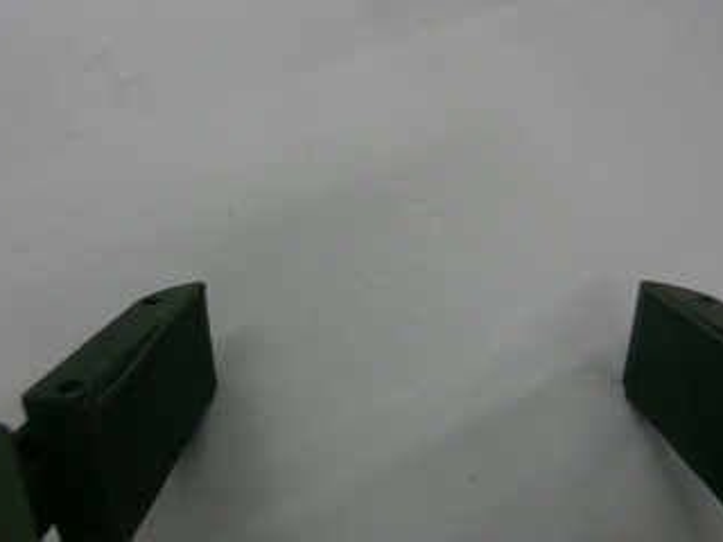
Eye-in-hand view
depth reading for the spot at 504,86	14.6 cm
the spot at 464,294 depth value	11.6 cm
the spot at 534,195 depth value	12.7 cm
